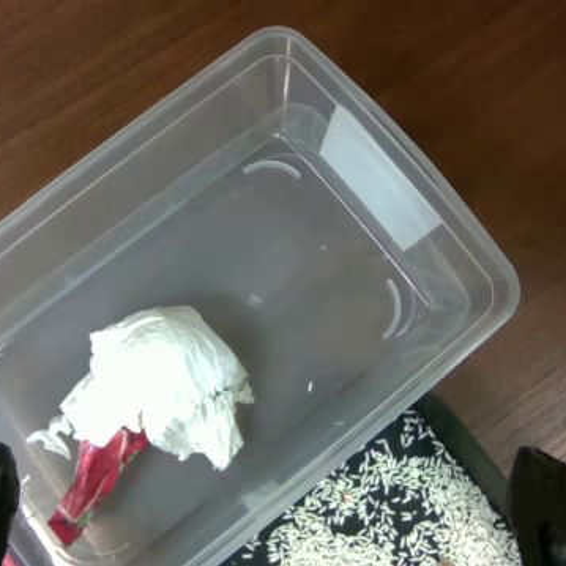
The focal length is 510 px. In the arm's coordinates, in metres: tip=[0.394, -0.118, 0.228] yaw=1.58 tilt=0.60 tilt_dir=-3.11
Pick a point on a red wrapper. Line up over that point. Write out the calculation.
Red wrapper: at (103, 462)
Spot straight below the gripper: (268, 399)
Offset right in the image: about -0.096 m
Offset up in the image: about -0.036 m
Image right, in the arm's axes = (cos(yaw), sin(yaw)) = (cos(1.58), sin(1.58)) = (-0.009, 1.000)
Image up, in the arm's axes = (-sin(yaw), cos(yaw)) = (-1.000, -0.009)
Move = offset right * image right + offset up * image up = -0.096 * (-0.009, 1.000) + (-0.036) * (-1.000, -0.009) = (0.037, -0.096) m
Goal = tip + move = (0.394, -0.118) + (0.037, -0.096) = (0.431, -0.214) m
Distance to move = sqrt(0.037^2 + (-0.096)^2) = 0.103 m
Already lined up (within 0.02 m)? 0.103 >= 0.02, so no
